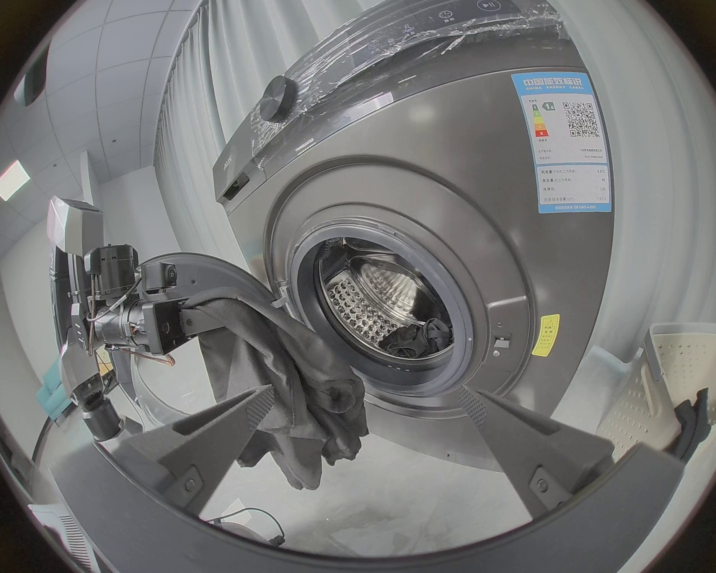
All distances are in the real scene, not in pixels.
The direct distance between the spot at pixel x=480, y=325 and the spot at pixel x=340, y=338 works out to 31.4 centimetres.
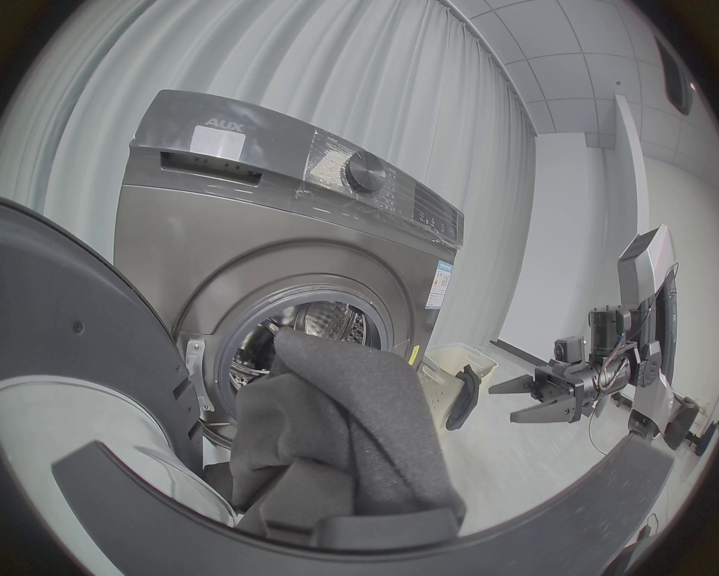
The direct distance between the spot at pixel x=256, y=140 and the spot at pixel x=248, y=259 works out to 13.9 centimetres.
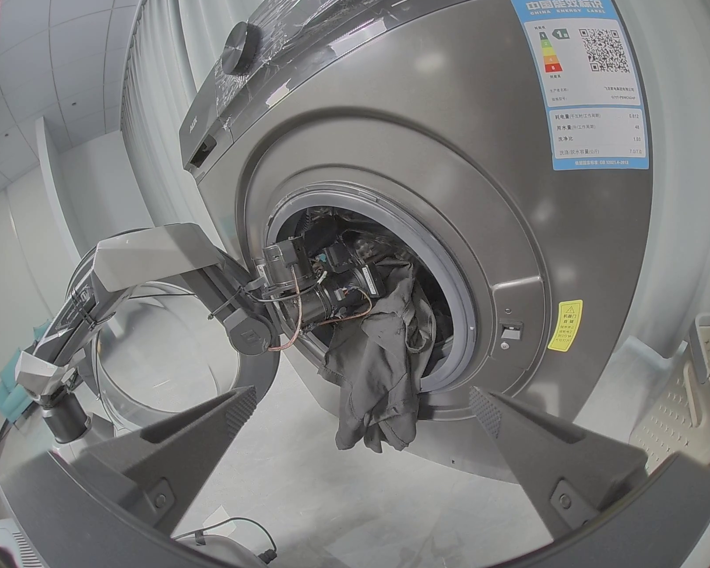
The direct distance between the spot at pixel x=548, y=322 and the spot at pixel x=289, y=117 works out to 29.2 centimetres.
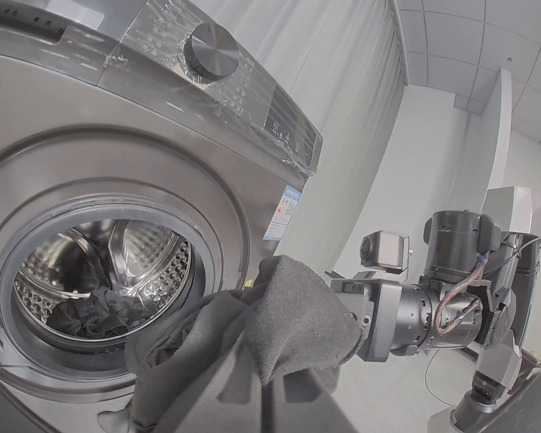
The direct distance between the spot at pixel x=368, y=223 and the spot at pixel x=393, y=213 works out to 33.9 centimetres.
